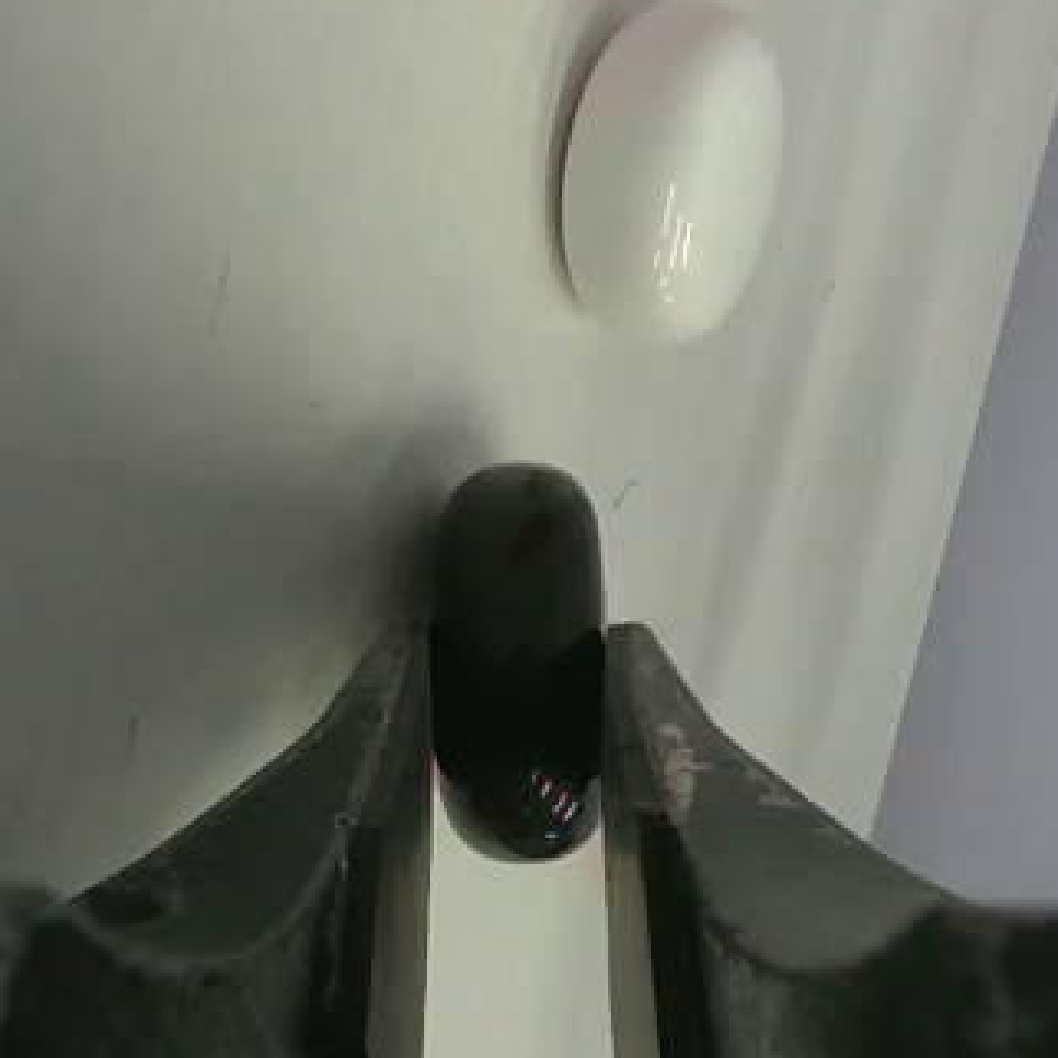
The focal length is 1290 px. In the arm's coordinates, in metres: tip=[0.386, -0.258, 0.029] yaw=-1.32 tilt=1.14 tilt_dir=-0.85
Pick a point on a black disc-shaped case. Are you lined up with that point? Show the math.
Black disc-shaped case: at (520, 652)
Going straight down, the gripper lands at: (370, 608)
Gap right in the picture ≈ -0.010 m (as if seen from straight overhead; perspective puts the point's pixel right of the landing spot)
Gap up in the picture ≈ 0.007 m (as if seen from straight overhead; perspective puts the point's pixel below the landing spot)
Picture right, in the arm's axes = (cos(yaw), sin(yaw)) = (cos(-1.32), sin(-1.32)) = (0.248, -0.969)
Picture up, in the arm's axes = (-sin(yaw), cos(yaw)) = (0.969, 0.248)
Move = gap right · picture right + gap up · picture up = -0.010 · (0.248, -0.969) + 0.007 · (0.969, 0.248) = (0.004, 0.011) m
New position = tip + move = (0.386, -0.258) + (0.004, 0.011) = (0.390, -0.247) m
Length of the move = √(0.004² + 0.011²) = 0.012 m
Lined up (within 0.02 m)? 0.012 < 0.02, so yes
